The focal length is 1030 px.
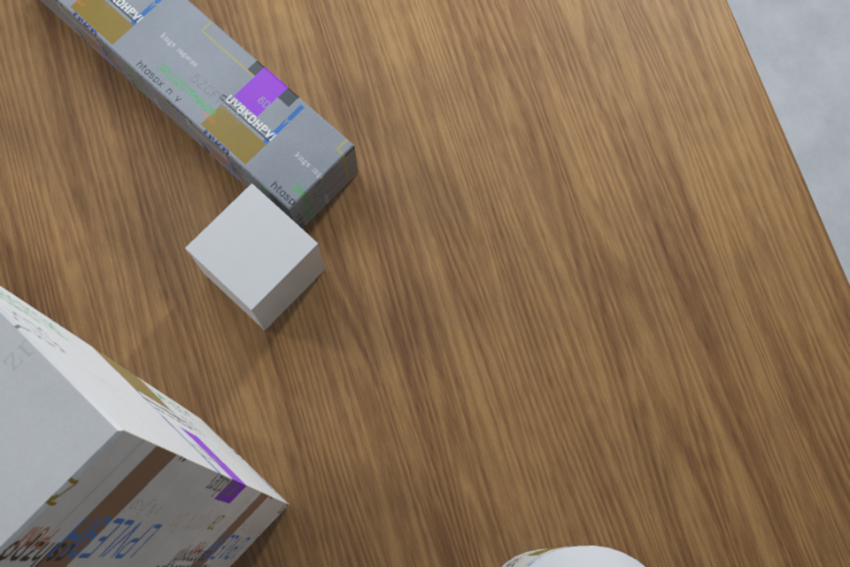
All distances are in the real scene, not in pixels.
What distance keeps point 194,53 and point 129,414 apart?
0.30 m

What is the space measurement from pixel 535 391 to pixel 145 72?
248 millimetres

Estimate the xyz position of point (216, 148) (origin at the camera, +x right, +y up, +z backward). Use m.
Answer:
(-0.103, 0.067, -0.507)

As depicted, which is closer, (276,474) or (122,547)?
(122,547)

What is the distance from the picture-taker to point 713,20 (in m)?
0.56

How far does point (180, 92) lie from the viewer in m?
0.50

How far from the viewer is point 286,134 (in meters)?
0.50

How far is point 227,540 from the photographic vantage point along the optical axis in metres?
0.42

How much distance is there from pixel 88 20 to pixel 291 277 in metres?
0.17

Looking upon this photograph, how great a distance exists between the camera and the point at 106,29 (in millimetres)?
513

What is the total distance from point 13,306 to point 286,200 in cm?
25.8

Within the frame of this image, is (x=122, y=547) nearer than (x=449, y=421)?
Yes

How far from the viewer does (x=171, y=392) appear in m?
0.50

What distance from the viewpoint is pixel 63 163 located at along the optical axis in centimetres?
53.4

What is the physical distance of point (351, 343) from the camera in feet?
1.68

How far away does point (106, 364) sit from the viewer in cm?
31.4

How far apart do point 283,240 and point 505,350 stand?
0.12 m

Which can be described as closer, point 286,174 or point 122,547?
point 122,547

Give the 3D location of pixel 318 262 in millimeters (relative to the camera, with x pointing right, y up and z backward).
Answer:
(-52, 10, -502)

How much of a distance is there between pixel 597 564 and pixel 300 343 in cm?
21.4

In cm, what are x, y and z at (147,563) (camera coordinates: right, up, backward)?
(-8.8, -8.9, -32.7)
